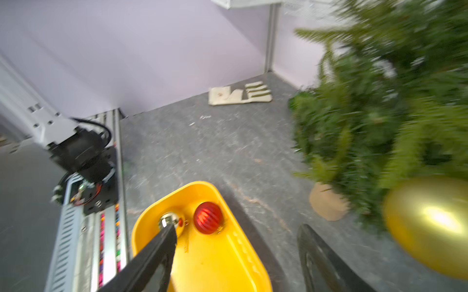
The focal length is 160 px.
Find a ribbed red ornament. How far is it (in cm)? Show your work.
Location: (208, 215)
Edges: (196, 208), (219, 227)
Size in pixels = √((219 - 196)² + (227 - 208)²) = 30 px
Actual size ≈ 5.6 cm
Distance from the camera = focal length · actual size / size in pixels = 160 · 5.6 / 30 = 29.9 cm
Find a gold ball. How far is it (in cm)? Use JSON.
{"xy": [424, 212], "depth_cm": 10.8}
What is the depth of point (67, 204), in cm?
39.7
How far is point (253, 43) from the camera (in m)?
0.76
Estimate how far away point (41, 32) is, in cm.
45.9
